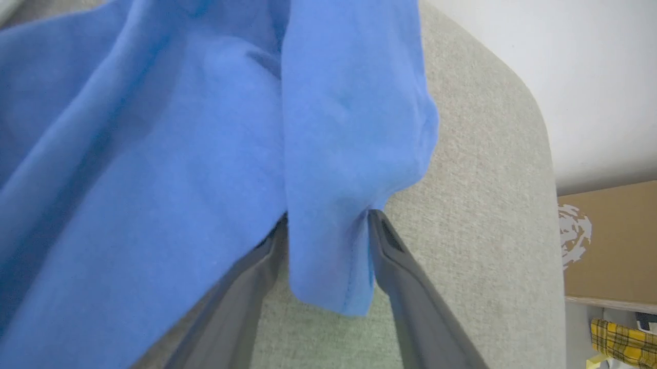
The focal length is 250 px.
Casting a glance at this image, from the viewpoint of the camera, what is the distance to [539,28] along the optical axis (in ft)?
1.077

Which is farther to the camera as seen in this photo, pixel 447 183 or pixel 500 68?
pixel 500 68

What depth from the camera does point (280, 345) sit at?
9.6 centimetres

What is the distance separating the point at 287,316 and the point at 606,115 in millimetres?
630

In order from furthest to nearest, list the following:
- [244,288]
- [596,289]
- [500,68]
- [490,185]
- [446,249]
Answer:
[596,289]
[500,68]
[490,185]
[446,249]
[244,288]

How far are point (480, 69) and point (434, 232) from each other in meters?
0.184

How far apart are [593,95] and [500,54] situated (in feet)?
0.602

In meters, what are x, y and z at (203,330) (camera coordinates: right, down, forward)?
(-0.030, 0.036, 0.061)

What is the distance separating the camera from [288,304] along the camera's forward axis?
0.101 m

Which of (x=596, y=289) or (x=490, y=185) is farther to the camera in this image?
(x=596, y=289)

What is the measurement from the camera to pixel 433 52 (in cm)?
20.1

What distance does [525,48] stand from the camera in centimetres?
35.9

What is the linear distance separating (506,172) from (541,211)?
2.17 inches

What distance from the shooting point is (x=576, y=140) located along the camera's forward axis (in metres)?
0.495

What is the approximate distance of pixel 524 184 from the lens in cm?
21.4

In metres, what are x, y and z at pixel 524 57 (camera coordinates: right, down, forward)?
(0.300, -0.192, 0.370)

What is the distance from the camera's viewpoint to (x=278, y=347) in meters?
0.096

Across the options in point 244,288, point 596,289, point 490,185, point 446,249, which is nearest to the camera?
point 244,288

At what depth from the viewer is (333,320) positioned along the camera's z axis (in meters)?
0.107

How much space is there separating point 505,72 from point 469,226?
0.672ft

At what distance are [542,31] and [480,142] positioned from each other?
0.921ft

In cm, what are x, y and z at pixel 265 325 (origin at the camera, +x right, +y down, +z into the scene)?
(-2.3, 5.4, 9.6)

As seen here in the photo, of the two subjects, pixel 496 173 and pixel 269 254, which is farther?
pixel 496 173
